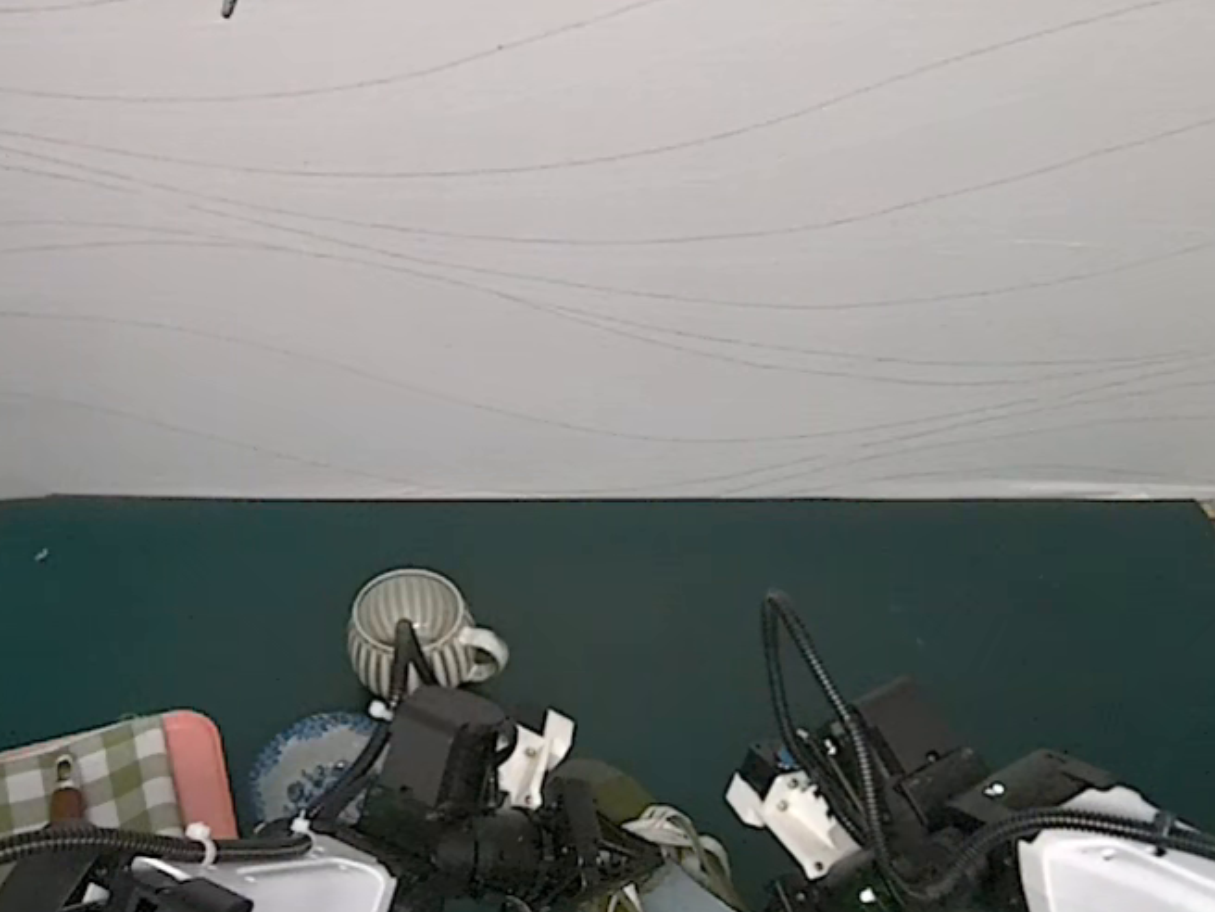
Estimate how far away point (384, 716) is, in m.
0.782
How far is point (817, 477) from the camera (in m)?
1.225
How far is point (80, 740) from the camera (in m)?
1.052
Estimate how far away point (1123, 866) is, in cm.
60.0
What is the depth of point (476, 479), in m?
1.240
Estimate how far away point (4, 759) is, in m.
1.039
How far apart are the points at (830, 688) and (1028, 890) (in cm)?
15.0
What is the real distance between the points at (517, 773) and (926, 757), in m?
0.287
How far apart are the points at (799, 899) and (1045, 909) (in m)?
0.180
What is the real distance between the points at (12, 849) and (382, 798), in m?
0.299
